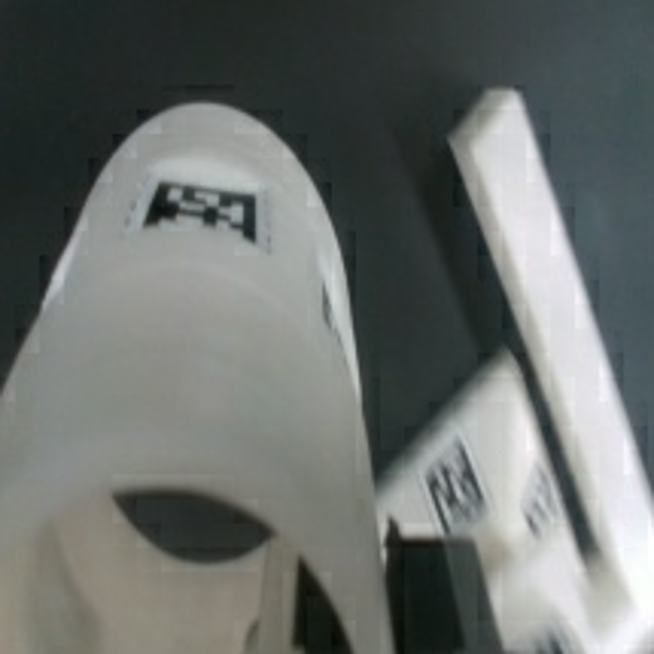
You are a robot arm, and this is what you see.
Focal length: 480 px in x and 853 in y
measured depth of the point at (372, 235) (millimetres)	235
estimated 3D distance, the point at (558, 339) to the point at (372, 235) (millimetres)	90
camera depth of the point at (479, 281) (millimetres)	243
